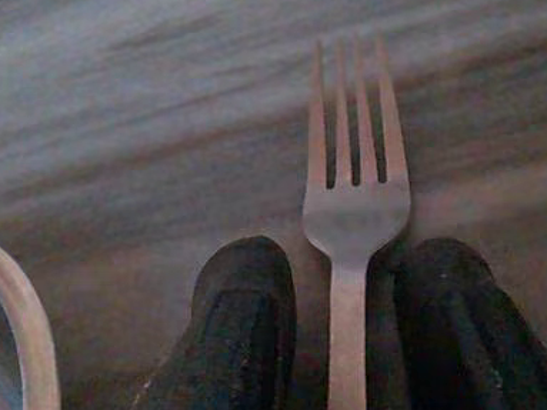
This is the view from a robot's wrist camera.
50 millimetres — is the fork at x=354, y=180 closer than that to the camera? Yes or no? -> No.
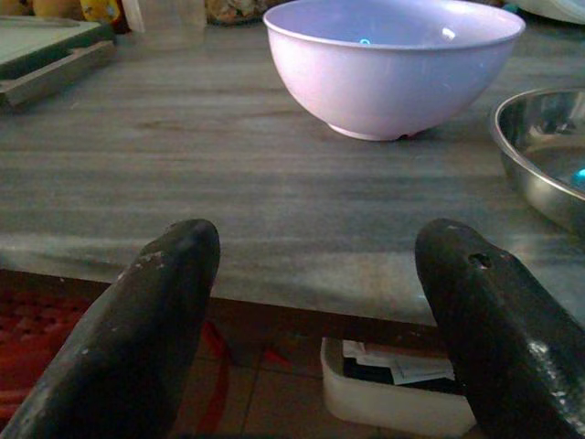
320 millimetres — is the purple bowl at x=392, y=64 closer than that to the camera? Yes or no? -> Yes.
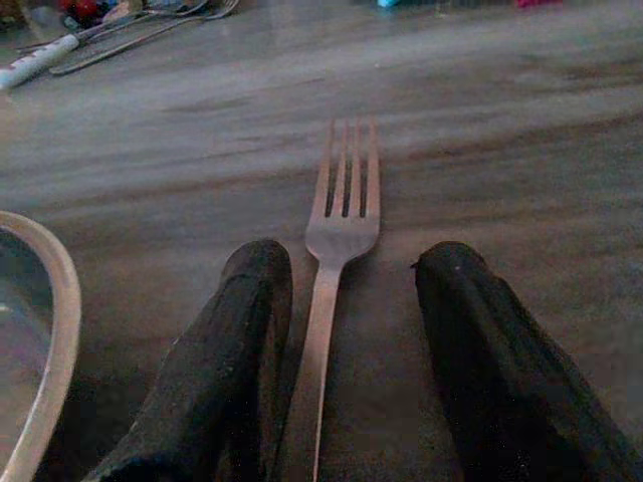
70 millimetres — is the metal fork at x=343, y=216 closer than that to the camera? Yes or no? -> No.
